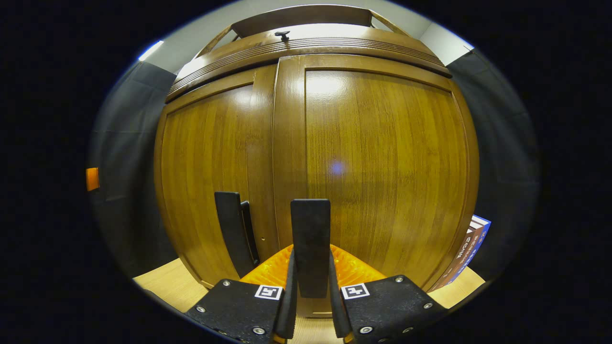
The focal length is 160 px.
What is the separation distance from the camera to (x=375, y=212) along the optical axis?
0.492ft

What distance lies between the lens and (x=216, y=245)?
190 mm

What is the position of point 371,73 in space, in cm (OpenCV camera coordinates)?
(7.6, -13.9, 13.4)

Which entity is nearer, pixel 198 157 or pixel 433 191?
pixel 433 191

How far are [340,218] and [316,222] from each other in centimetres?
4.0

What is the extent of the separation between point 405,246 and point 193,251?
0.366m

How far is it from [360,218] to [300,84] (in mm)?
184

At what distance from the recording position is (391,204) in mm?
146

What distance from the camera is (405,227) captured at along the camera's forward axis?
145mm

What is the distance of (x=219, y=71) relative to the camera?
0.527 feet

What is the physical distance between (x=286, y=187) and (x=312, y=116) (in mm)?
90

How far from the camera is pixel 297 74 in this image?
0.147 m

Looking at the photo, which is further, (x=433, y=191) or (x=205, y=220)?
(x=205, y=220)

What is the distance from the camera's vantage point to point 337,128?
0.149 meters

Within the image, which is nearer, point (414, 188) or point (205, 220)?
point (414, 188)

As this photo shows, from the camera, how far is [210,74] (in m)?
0.163

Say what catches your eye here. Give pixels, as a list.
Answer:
- pale wooden table [165,286]
- shoe cabinet [311,45]

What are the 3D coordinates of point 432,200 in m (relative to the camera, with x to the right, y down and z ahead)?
(0.149, 0.035, 0.136)
